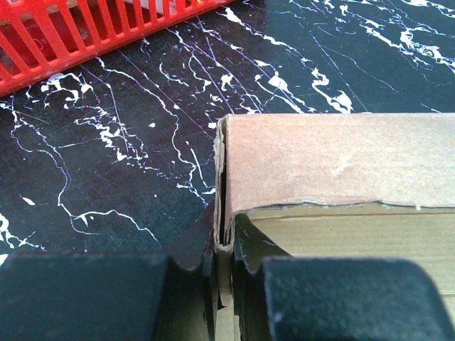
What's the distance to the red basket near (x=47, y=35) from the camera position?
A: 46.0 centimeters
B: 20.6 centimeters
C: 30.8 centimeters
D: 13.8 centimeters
B

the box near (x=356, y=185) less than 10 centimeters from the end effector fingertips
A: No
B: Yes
B

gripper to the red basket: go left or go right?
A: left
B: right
A

